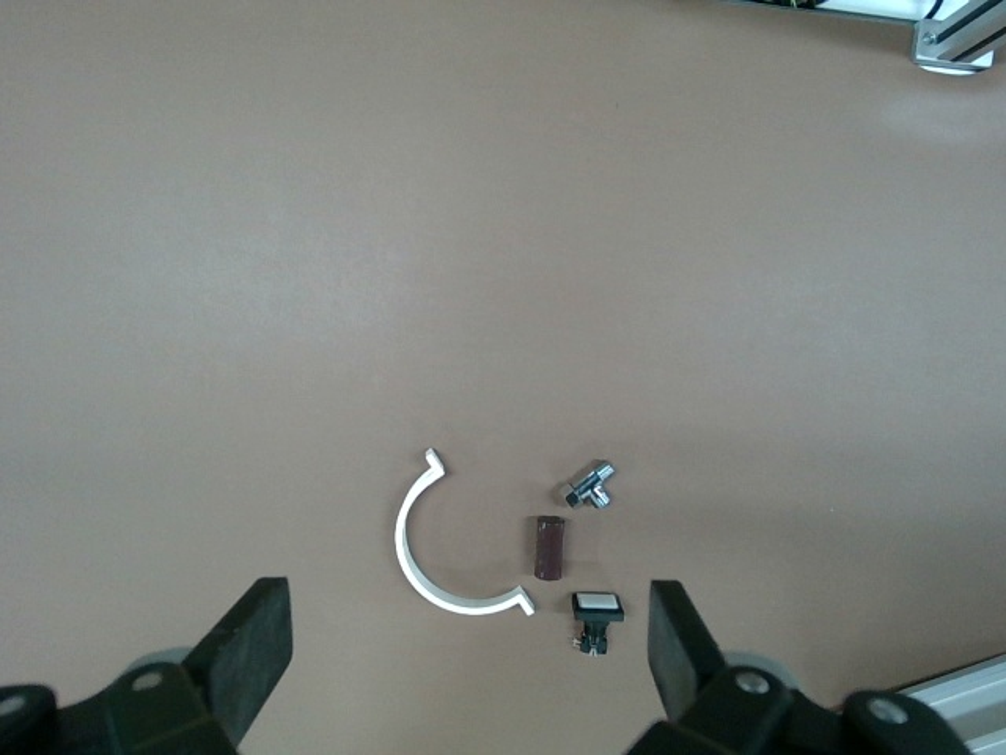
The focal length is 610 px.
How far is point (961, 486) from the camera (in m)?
0.659
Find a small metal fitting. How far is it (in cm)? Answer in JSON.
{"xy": [585, 488], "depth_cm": 62.7}
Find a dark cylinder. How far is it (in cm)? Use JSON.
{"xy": [550, 526], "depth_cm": 62.3}
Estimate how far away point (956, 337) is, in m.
0.649
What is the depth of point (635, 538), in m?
0.651
